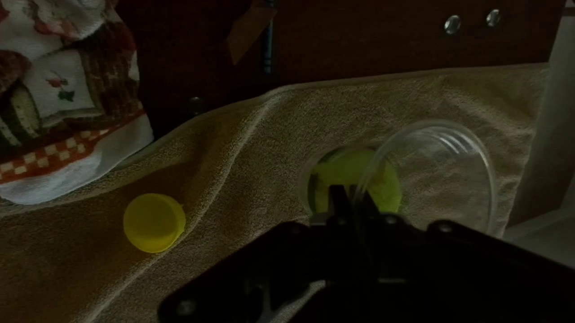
Assuming the tan towel at 78,277 stays put, should the small yellow cup be carried down or up in the picture to reach it? down
To be centred horizontally in the shot, must the small yellow cup move to the right or to the left? right
So the gripper opens to 10cm. Is the small yellow cup too wide for it? Answer yes or no. no
